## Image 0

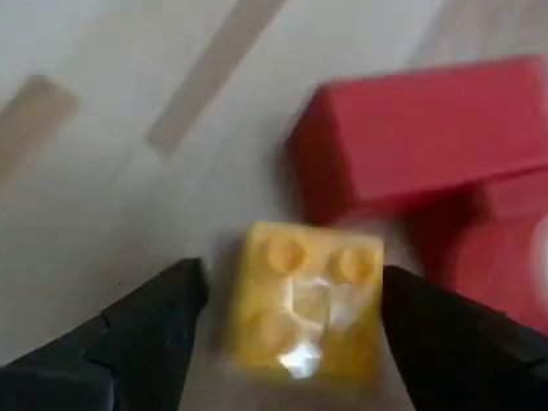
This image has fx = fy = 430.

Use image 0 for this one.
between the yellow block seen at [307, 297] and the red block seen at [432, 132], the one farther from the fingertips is the red block.
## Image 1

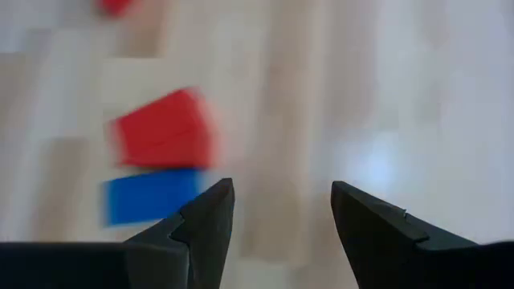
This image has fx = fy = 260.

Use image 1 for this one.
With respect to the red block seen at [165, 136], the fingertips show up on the right side of the frame.
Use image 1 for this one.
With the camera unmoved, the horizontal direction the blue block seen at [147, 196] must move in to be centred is right.
